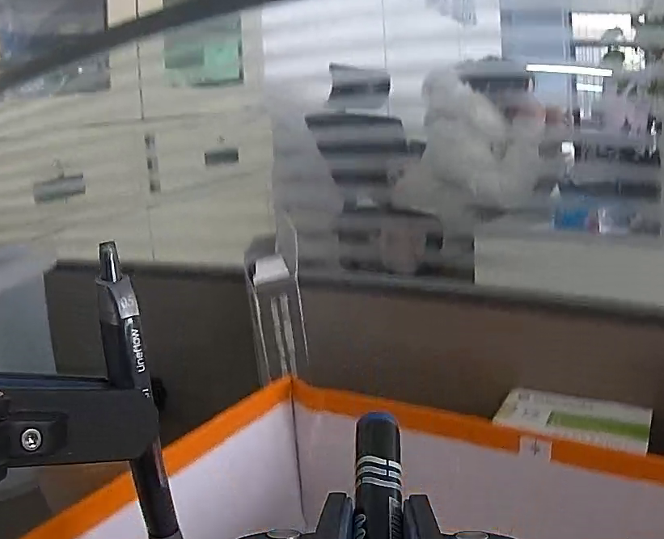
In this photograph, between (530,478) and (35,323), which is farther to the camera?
(35,323)

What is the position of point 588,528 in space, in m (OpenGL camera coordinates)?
(0.116, -0.114, -0.236)

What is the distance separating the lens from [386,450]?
138 millimetres

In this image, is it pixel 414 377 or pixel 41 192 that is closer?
pixel 414 377

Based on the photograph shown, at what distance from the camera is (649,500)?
0.217m

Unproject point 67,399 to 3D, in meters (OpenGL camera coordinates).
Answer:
(-0.067, -0.031, -0.139)

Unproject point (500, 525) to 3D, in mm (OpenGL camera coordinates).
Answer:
(80, -121, -262)

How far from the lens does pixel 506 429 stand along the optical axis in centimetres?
25.4

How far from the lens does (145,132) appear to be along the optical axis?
496 millimetres

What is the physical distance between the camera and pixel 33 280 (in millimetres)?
415

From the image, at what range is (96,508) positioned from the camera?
22.6 centimetres

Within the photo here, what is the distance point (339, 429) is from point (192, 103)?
0.290 m

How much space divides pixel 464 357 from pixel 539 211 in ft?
0.352

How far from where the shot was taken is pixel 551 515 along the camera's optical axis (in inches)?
9.67

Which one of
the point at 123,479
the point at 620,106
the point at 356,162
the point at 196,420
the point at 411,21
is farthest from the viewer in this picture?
the point at 196,420

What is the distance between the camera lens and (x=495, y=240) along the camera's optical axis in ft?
1.193

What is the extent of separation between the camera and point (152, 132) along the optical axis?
0.492 metres

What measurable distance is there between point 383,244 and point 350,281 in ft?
0.116

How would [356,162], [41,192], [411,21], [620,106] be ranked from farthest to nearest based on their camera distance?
[41,192], [356,162], [411,21], [620,106]

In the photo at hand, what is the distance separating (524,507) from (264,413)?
0.142 m

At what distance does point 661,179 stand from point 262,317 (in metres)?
0.250

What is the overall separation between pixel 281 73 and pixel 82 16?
78.8cm
